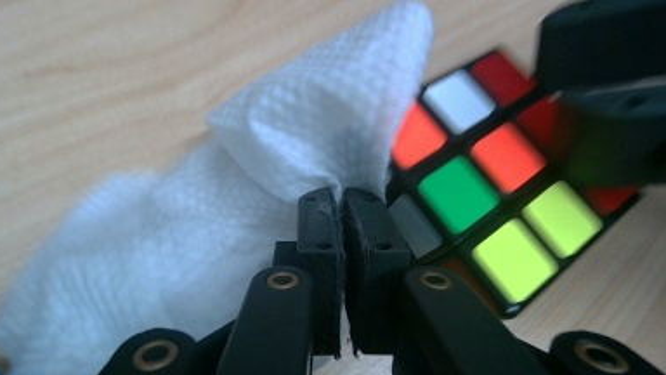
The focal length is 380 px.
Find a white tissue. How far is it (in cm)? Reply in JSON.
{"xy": [193, 235], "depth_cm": 11.4}
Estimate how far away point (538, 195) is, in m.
0.090
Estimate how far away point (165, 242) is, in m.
0.115
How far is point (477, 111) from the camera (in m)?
0.096
